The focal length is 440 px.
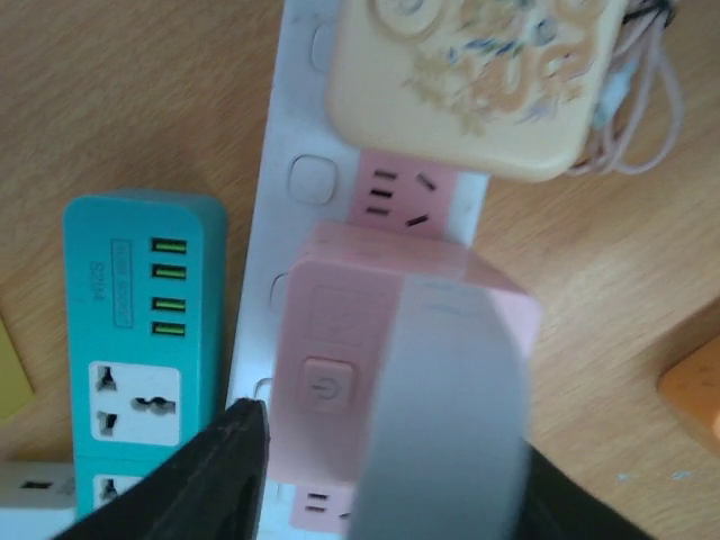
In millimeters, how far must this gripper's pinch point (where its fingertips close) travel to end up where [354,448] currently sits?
14

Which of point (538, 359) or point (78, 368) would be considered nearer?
point (78, 368)

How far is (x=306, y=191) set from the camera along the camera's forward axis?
0.488 feet

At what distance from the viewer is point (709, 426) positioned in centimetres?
17.7

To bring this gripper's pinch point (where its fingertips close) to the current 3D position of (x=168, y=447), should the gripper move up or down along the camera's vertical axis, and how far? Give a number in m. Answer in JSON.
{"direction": "down", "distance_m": 0.037}

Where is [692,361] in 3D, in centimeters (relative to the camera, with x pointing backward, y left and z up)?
(-19.7, -15.2, -4.3)

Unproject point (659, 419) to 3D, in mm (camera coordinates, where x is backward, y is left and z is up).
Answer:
(-209, -146, -73)

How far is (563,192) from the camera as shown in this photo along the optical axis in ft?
0.60

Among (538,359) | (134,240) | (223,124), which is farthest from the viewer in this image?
(538,359)

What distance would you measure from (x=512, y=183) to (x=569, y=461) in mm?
139

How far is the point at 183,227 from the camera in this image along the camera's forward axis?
15.1 centimetres

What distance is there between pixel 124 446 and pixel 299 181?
124mm

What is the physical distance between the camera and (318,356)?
100 mm

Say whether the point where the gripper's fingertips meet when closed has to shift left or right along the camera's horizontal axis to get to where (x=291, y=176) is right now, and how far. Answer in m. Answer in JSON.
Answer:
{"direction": "left", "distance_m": 0.022}

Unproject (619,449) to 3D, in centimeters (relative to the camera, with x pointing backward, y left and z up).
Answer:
(-21.2, -12.8, -8.9)

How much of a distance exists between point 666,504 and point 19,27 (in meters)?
0.36

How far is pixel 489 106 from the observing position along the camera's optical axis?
89 mm

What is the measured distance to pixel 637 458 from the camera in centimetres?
21.4

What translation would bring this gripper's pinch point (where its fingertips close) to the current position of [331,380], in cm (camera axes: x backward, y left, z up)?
(-0.6, 0.6, 0.8)

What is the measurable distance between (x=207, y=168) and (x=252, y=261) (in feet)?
0.16

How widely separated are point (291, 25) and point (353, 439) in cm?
12.3

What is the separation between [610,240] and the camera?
0.615 feet

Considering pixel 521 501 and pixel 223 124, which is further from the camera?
pixel 223 124

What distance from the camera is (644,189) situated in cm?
18.3

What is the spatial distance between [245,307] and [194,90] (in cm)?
8.6

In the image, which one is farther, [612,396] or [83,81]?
[612,396]

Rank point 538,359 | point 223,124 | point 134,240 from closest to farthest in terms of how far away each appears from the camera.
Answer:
point 134,240 < point 223,124 < point 538,359
